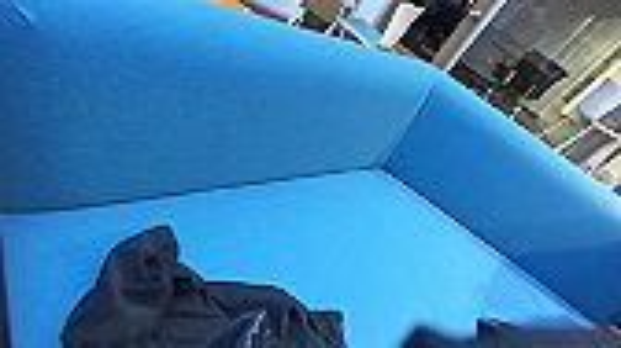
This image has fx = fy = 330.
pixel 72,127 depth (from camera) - 47 cm.
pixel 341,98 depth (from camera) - 77 cm.
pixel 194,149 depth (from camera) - 62 cm.
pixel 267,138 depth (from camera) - 72 cm.
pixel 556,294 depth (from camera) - 104 cm.
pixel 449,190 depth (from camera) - 107 cm.
